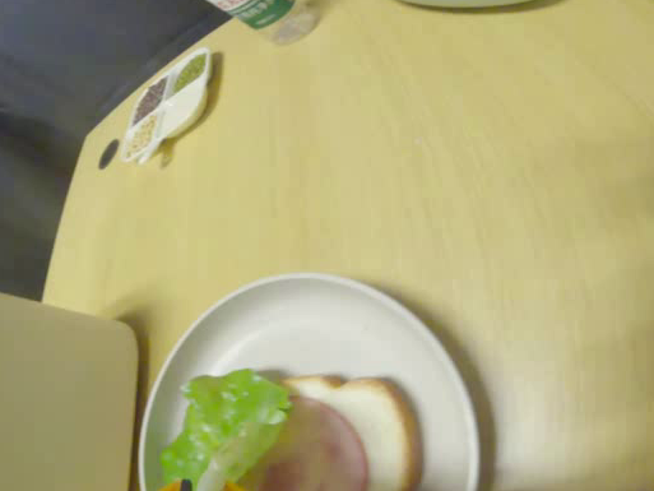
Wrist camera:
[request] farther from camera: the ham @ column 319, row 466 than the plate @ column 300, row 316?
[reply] No
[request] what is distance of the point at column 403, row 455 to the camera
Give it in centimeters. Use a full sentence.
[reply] From where the picture was taken, the point at column 403, row 455 is about 16.1 cm away.
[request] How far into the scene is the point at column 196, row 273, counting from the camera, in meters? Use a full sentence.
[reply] The point at column 196, row 273 appears at a camera distance of 0.322 m.
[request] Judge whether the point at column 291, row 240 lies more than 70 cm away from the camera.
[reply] No
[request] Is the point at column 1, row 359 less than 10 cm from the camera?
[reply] No
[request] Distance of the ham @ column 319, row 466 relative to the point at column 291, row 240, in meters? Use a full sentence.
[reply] A string stretched from the point at column 291, row 240 to the ham @ column 319, row 466 would measure 0.164 m.
